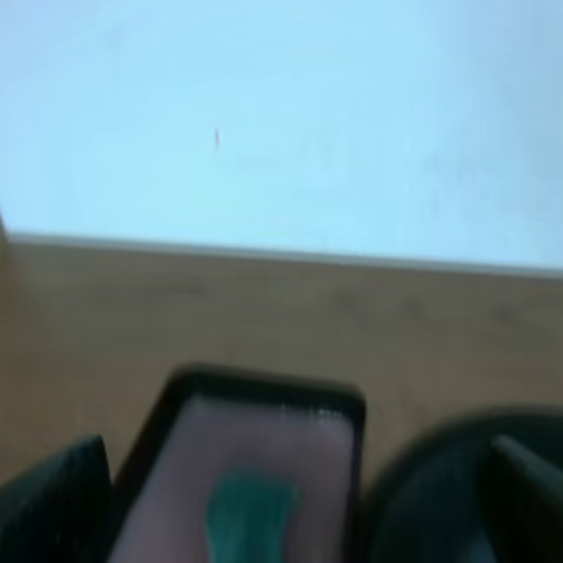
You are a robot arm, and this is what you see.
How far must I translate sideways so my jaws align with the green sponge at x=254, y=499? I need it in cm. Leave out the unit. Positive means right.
-3.0

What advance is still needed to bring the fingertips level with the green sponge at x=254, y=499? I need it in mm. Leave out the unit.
204

